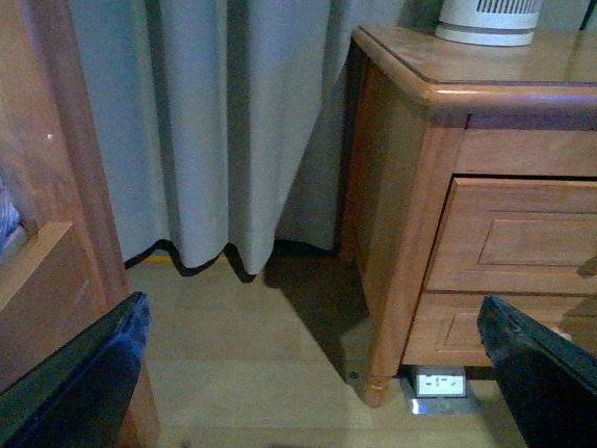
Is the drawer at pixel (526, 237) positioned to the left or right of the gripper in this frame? Right for the drawer at pixel (526, 237).
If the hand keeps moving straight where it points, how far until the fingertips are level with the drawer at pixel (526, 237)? 30.0 centimetres or so.
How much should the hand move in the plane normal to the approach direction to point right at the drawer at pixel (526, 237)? Go 26.3 centimetres right and 16.6 centimetres down.
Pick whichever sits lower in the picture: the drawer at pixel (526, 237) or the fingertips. In the picture, the fingertips appear lower than the drawer at pixel (526, 237).
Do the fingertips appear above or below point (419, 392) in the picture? In the picture, the fingertips are above point (419, 392).
